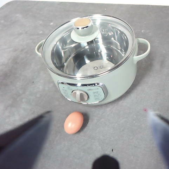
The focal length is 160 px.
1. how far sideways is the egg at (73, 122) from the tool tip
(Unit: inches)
2.9 to the left
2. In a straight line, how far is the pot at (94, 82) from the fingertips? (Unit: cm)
21.4
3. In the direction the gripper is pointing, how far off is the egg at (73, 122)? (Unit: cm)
21.1
